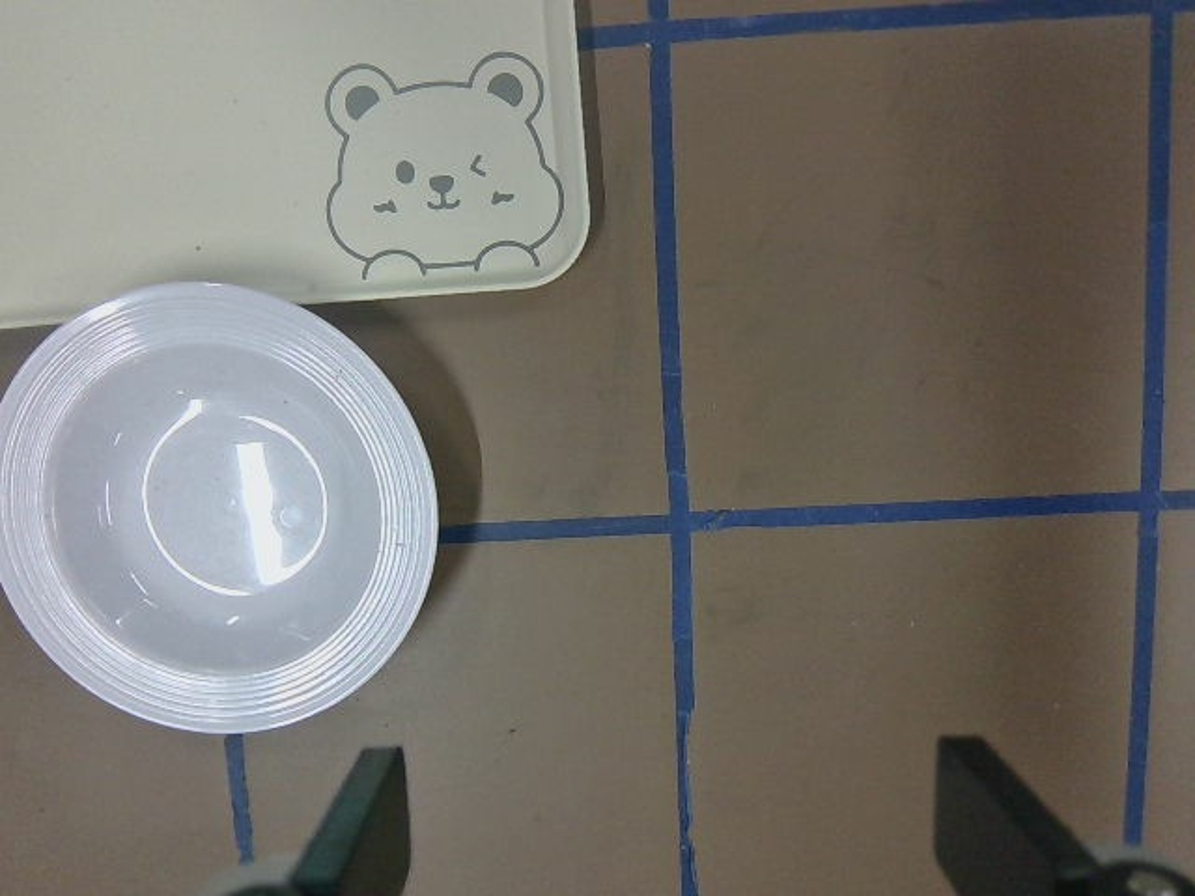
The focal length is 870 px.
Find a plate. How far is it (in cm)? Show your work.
Position in the image: (217, 503)
Edges: (218, 286), (218, 730)
Span in the image = 730 - 286 = 444 px
Physical span ~ 22.1 cm
Distance = focal length * physical span / span in the image = 870 * 22.1 / 444 = 43.3 cm
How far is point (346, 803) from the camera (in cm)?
12.5
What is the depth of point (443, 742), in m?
0.47
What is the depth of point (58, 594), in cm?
43.1
